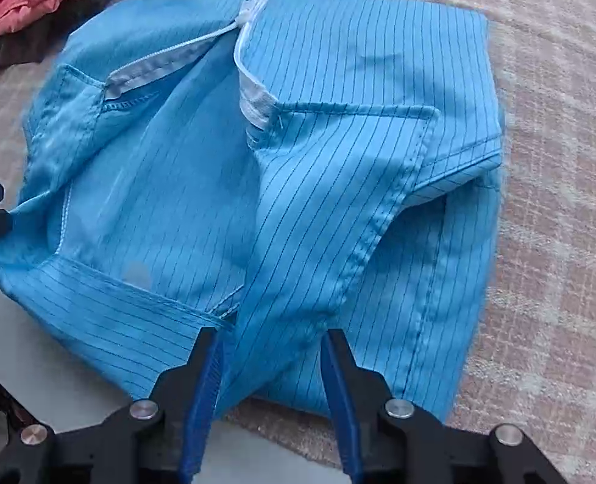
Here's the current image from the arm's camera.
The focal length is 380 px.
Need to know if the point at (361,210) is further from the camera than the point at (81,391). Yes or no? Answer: no
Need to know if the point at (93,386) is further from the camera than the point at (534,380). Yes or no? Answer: yes
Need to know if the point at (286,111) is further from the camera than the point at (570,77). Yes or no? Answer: no
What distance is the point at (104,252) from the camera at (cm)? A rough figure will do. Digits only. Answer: 18
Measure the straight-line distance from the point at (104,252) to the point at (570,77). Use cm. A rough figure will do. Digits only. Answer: 34
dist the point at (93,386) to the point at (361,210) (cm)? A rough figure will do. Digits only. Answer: 18
